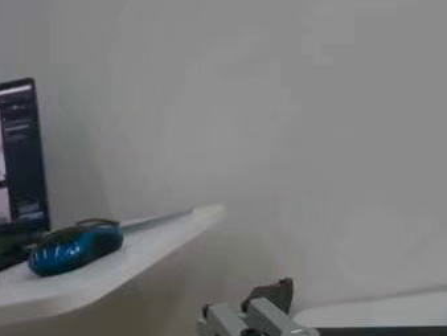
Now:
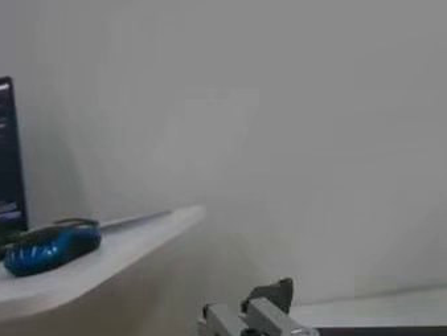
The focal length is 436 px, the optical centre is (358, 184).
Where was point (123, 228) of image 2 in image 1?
[145, 227]
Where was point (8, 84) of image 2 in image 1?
[30, 84]
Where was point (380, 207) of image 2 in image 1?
[401, 205]
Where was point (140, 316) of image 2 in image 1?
[161, 316]
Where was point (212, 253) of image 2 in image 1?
[231, 252]
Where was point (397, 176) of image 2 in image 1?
[419, 174]
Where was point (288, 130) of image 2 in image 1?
[308, 128]
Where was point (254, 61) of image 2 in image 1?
[273, 58]
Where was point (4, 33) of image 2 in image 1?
[26, 35]
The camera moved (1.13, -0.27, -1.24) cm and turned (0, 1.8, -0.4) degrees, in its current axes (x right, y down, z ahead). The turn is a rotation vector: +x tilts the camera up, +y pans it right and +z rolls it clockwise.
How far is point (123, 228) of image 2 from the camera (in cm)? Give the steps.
Match in image 1: (145, 227)
Lens distortion: small
Without the rotation = (145, 227) rotated by (0, -1.8, 0.4) degrees = (127, 226)
Shift in x = 127 - 123 = 4 px, too small to triangulate
Depth by eye ~ 58.1 cm
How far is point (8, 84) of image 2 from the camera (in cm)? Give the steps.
Match in image 1: (30, 84)
Lens distortion: too large to triangulate
Depth by eye ~ 67.8 cm
